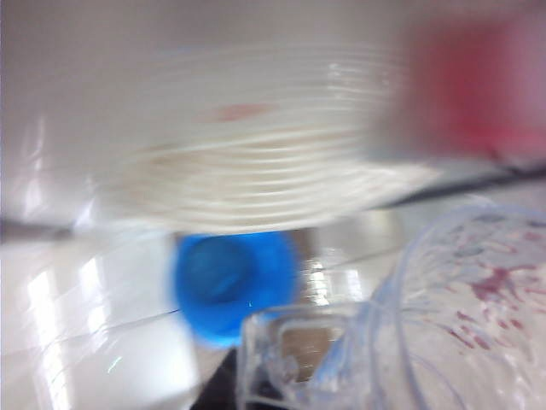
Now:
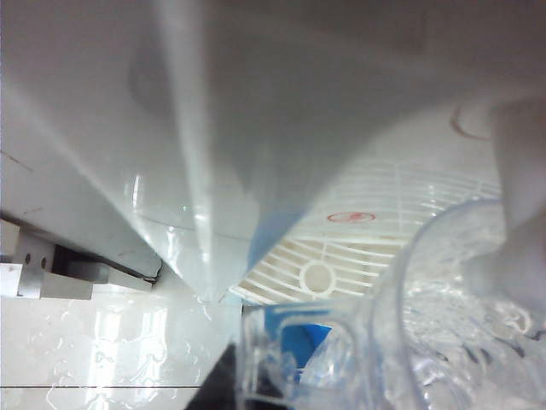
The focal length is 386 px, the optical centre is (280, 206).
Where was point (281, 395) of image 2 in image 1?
on the gripper
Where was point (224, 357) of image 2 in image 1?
on the gripper
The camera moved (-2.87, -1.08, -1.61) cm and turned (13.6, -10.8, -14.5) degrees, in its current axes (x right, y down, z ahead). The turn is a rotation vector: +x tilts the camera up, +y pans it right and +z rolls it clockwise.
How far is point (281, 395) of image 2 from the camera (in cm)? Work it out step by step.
In image 1: it moves with the camera, so can't triangulate
Estimated depth ≈ 8.0 cm
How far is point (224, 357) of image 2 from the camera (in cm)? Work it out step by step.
In image 1: it moves with the camera, so can't triangulate
Estimated depth ≈ 9.0 cm
